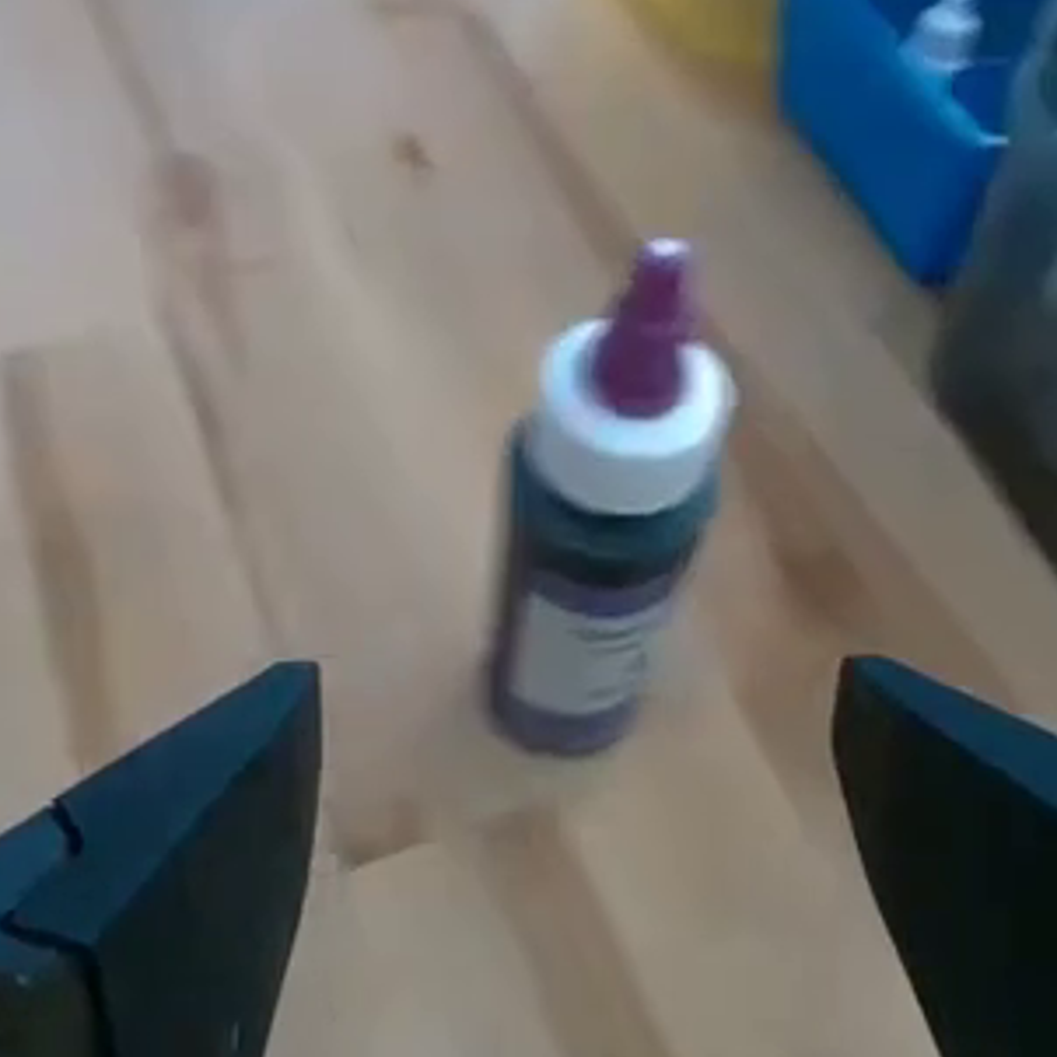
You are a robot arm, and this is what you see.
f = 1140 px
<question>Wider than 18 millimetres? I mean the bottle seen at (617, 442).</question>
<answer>yes</answer>
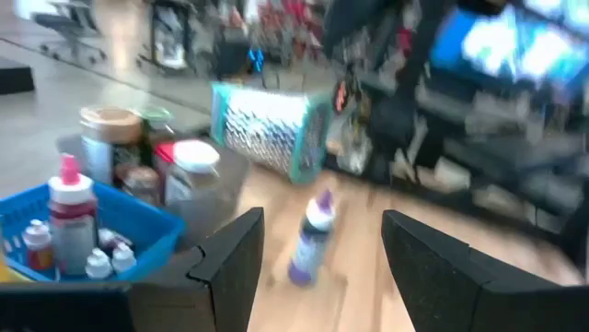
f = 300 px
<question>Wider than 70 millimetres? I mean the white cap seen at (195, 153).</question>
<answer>no</answer>
